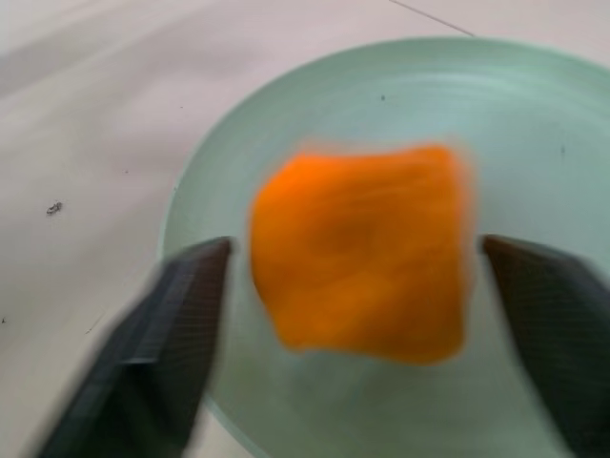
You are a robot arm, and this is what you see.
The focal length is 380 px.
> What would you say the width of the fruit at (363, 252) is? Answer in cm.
5.5 centimeters
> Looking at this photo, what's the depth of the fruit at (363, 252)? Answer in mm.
90 millimeters
